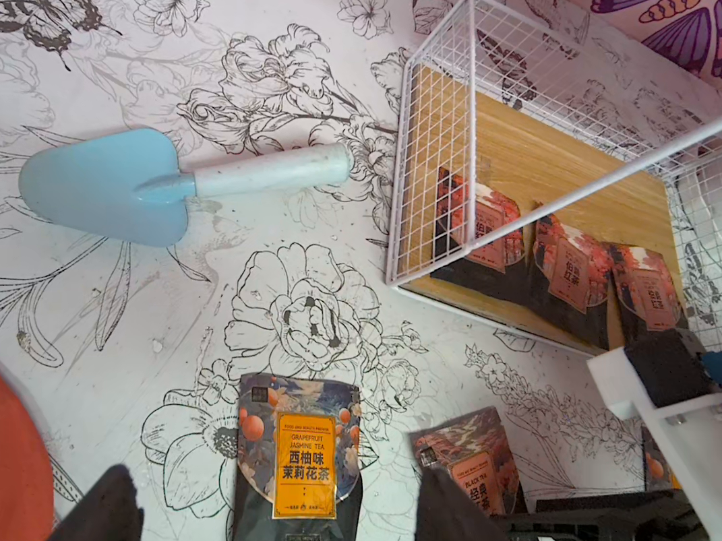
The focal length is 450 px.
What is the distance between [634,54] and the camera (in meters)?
0.579

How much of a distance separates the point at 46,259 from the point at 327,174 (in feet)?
0.558

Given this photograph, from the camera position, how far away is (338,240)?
317mm

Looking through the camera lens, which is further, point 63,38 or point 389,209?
point 389,209

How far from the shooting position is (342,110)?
13.78 inches

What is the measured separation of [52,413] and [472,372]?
0.266 metres

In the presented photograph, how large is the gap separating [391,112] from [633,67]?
359 mm

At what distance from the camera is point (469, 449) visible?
319 mm

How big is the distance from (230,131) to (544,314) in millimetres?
264

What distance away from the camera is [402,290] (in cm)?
32.6

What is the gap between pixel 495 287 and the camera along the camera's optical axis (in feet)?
1.143

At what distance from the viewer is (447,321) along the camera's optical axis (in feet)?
1.131

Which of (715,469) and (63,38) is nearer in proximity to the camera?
(715,469)

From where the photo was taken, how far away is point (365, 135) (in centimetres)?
35.4

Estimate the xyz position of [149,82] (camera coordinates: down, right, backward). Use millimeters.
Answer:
(-118, -142, -277)

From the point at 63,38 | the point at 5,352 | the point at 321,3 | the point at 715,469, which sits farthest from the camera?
the point at 321,3

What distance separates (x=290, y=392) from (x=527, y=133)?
30.4cm

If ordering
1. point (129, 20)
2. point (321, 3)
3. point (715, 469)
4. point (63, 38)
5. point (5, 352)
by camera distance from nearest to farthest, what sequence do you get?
point (5, 352), point (715, 469), point (63, 38), point (129, 20), point (321, 3)

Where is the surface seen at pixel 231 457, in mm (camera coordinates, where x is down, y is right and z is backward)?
(95, -72, -247)

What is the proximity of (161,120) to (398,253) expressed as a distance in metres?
0.183

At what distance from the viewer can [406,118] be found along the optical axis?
0.374 meters

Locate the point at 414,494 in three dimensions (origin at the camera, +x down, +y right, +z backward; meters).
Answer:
(0.127, 0.029, -0.296)

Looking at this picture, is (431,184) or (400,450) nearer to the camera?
(400,450)
